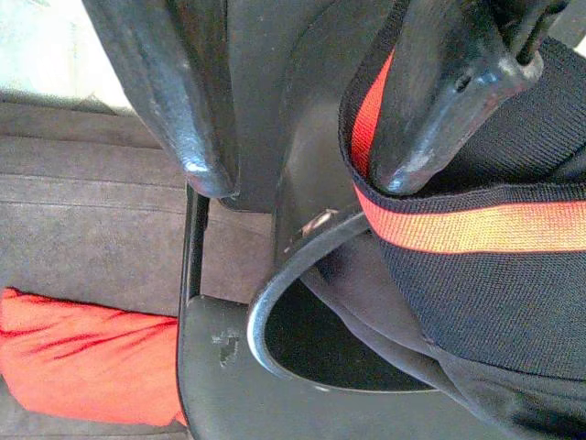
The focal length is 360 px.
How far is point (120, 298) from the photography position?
579 millimetres

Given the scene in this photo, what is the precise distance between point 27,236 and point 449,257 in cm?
59.0

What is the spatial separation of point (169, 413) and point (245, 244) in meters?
0.39

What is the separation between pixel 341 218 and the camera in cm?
12.4

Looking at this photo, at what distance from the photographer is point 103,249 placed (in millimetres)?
538

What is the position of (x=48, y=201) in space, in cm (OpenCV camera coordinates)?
(-34.8, -3.1, 51.9)

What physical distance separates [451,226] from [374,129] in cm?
3.2

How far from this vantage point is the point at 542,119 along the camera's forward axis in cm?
8.7

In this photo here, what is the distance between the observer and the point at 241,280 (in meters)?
0.60

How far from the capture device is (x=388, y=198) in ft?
0.31

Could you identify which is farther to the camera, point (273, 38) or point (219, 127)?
point (273, 38)

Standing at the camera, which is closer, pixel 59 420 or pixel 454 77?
pixel 454 77

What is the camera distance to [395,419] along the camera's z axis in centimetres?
37.6

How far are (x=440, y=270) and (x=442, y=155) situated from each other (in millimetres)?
35

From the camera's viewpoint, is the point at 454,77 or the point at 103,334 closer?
the point at 454,77

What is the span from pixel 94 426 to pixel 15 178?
53.9cm

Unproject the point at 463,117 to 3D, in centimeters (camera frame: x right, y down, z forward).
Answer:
(3.1, -1.9, 6.6)

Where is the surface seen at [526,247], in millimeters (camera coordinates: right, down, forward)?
(56, 6, 88)

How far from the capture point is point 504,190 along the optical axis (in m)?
0.09

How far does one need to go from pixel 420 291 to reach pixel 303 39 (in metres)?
0.29

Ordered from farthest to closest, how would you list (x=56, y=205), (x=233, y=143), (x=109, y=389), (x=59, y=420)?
(x=59, y=420) > (x=109, y=389) > (x=56, y=205) > (x=233, y=143)

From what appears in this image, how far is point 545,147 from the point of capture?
0.09 metres

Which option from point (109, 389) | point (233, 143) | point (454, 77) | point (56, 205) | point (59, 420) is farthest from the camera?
point (59, 420)
